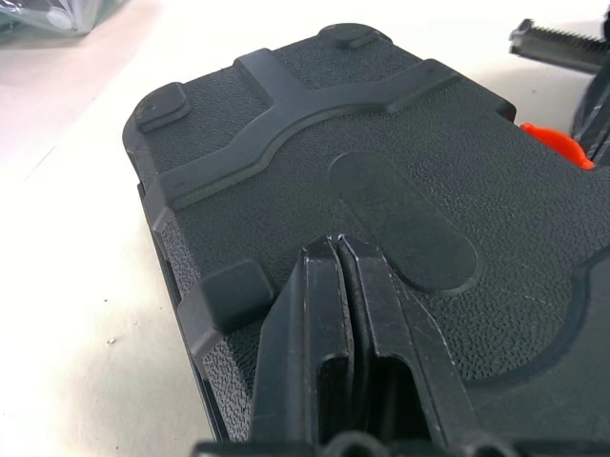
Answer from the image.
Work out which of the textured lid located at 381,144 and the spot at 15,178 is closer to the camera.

the textured lid located at 381,144

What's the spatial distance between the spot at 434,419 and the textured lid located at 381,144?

10.0 centimeters

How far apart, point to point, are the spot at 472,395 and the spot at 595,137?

14.0 centimeters

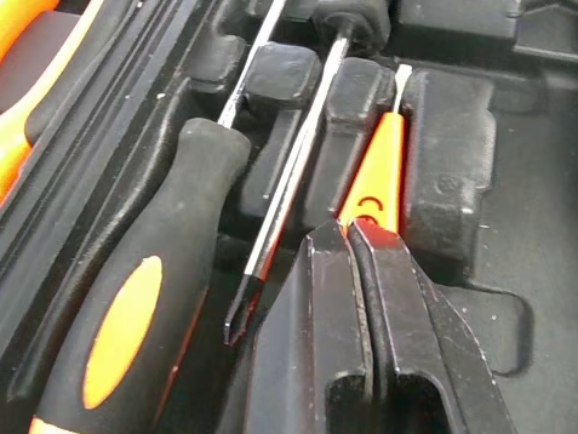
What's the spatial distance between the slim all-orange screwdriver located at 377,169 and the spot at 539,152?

5.3 centimeters

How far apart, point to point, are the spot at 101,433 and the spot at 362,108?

9.4 centimeters

